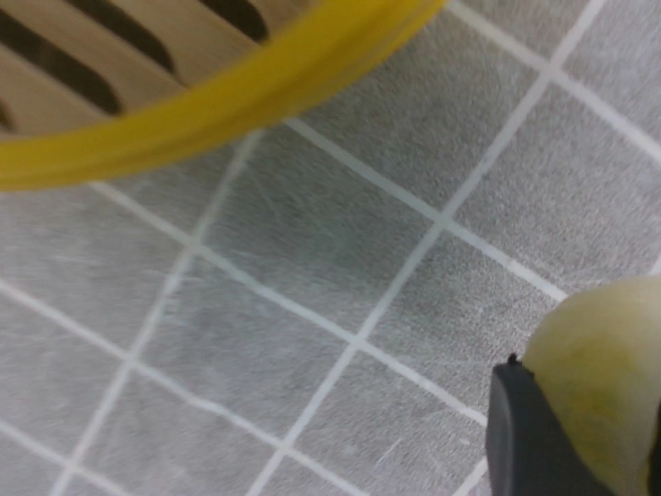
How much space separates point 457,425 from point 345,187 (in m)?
0.073

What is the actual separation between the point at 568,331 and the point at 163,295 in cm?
10.3

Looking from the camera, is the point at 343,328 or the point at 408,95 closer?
the point at 408,95

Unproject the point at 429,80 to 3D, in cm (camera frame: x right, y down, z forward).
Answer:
(2.3, -3.8, 14.3)

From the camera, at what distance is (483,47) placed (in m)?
0.140

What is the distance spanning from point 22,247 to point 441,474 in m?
0.129

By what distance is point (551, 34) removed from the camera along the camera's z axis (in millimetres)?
137

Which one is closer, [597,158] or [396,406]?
[597,158]

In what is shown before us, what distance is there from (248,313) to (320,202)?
36 millimetres

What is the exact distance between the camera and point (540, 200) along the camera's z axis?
150 millimetres

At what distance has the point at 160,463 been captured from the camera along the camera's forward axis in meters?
0.182

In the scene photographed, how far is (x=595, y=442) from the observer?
100 mm

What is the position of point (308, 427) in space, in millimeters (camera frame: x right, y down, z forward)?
(-6, 50, 174)

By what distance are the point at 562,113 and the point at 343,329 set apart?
0.075 m

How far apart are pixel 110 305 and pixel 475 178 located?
101mm

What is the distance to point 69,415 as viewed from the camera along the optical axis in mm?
180

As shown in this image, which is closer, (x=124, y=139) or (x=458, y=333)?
(x=124, y=139)

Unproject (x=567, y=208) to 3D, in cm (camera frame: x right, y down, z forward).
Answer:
(5.7, -0.9, 15.0)

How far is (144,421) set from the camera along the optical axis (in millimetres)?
178

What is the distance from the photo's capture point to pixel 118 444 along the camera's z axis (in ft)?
0.595

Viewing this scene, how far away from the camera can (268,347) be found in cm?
16.8
